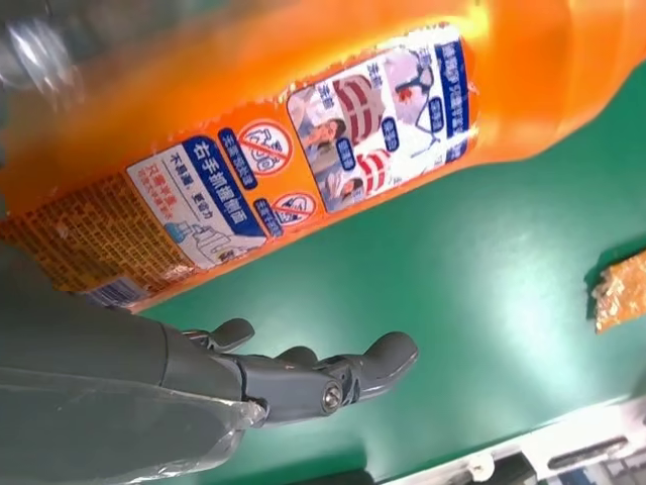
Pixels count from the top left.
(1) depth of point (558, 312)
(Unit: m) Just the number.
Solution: 0.399
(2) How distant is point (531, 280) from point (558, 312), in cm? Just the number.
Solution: 7.9
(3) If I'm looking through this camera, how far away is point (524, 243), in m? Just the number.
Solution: 0.306
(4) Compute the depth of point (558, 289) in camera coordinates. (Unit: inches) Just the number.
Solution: 14.5
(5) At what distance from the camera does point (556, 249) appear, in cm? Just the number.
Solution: 32.1
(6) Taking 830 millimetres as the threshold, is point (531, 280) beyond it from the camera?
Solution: Nope.
